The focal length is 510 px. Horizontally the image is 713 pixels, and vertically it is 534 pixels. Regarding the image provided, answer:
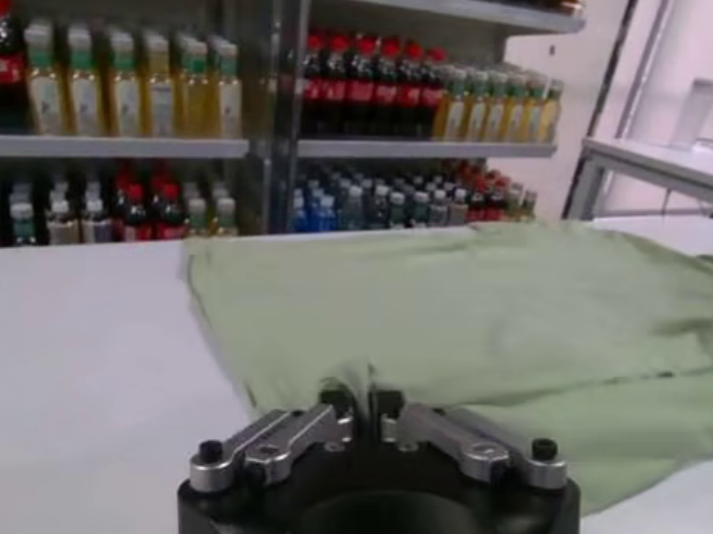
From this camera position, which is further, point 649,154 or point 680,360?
point 649,154

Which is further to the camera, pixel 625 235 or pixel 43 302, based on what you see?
pixel 625 235

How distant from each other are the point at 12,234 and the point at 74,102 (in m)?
0.324

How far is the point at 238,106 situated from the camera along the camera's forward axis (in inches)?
43.89

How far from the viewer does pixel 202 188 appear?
4.163 feet

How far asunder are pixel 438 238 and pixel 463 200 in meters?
1.009

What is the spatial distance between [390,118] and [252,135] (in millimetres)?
385

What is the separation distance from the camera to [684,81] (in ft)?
8.621

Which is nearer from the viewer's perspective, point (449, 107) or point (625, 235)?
point (625, 235)

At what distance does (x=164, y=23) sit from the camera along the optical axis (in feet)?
4.001

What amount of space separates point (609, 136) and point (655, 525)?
2704 millimetres

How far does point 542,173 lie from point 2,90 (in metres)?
2.034

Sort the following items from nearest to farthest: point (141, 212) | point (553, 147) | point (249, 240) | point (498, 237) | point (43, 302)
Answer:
point (43, 302) → point (249, 240) → point (498, 237) → point (141, 212) → point (553, 147)

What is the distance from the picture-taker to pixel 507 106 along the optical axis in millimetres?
1454

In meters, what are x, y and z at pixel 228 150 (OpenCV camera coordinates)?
(-0.288, -0.260, 1.116)

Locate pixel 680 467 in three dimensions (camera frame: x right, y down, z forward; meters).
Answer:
(0.183, 0.114, 0.291)

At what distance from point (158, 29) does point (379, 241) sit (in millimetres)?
953

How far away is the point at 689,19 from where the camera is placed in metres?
2.450

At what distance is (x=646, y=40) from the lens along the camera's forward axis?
2.399 metres

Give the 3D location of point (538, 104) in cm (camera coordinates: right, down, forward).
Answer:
(52.8, -47.3, 150.1)

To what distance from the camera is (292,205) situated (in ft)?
3.873

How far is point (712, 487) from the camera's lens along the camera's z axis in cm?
28.3

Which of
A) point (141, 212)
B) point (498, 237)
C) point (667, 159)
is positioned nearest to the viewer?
point (498, 237)
